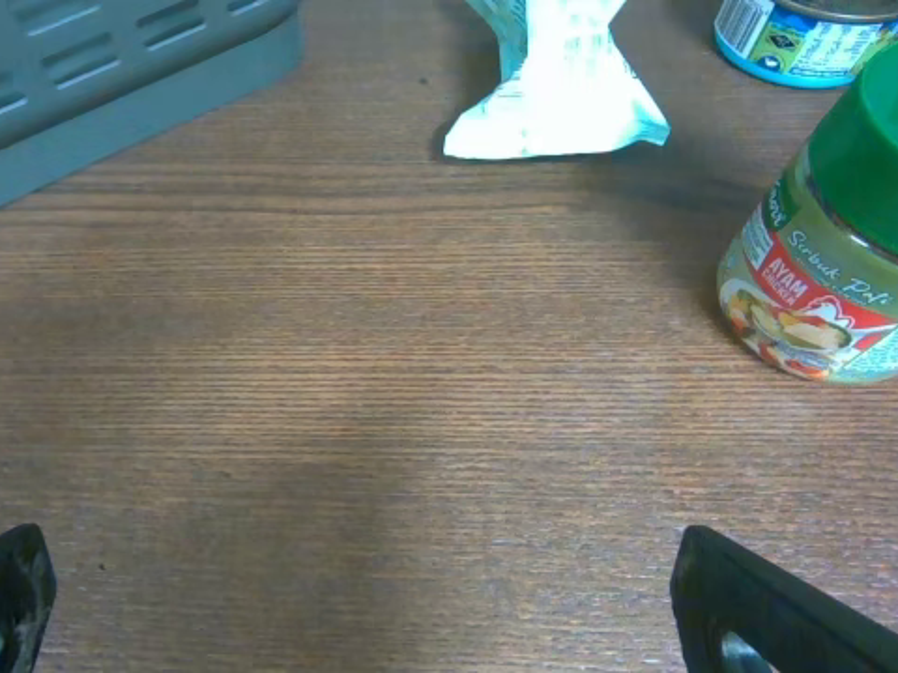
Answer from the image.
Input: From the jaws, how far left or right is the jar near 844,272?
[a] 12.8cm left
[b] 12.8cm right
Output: [b] 12.8cm right
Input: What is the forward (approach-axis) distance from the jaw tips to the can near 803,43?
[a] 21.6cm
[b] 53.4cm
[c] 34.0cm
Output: [a] 21.6cm
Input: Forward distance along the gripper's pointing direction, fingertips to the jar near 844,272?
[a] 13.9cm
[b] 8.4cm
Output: [b] 8.4cm
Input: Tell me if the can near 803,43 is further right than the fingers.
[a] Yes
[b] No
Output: [a] Yes
